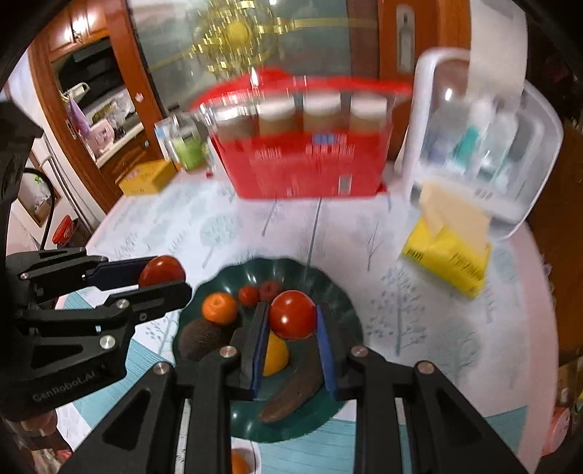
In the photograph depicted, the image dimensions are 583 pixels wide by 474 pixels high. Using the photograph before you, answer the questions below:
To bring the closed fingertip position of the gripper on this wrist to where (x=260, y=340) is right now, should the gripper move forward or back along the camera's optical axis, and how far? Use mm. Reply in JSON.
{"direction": "back", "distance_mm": 39}

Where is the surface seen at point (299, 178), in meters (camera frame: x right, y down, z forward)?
(0.012, -0.123, 0.362)

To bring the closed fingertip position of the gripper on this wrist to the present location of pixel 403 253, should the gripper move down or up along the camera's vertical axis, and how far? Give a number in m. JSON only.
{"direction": "up", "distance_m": 0.033}

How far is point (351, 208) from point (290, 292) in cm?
30.3

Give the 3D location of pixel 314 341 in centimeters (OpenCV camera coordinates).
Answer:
(2.4, 10.1, 23.4)

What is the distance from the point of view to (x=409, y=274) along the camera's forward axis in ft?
0.969

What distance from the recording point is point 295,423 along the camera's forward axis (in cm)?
19.0

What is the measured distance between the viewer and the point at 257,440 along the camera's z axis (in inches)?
6.84

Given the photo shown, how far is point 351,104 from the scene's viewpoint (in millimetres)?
259

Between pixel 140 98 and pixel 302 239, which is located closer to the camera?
pixel 302 239

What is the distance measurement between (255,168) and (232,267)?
165mm

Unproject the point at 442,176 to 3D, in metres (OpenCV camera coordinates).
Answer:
(0.216, -0.107, 0.254)

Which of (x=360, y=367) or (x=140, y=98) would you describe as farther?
(x=140, y=98)

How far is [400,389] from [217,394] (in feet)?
0.208

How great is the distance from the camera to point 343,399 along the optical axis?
0.066m

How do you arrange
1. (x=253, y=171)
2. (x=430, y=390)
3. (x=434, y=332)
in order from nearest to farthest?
1. (x=430, y=390)
2. (x=434, y=332)
3. (x=253, y=171)

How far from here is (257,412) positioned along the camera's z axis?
20.8 cm

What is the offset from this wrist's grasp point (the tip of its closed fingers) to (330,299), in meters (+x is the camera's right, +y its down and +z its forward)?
(0.047, 0.024, 0.144)

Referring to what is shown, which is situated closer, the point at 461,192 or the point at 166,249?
the point at 461,192

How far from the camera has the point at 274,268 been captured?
30.7 cm

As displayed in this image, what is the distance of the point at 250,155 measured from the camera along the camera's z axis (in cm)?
32.2

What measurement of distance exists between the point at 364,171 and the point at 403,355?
28.2cm

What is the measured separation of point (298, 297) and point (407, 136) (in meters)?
0.371

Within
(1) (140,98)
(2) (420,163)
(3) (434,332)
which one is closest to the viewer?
(3) (434,332)

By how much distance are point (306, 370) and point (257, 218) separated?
27.4cm

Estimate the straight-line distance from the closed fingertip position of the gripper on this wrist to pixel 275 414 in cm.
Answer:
14.8

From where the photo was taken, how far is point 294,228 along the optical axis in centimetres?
37.5
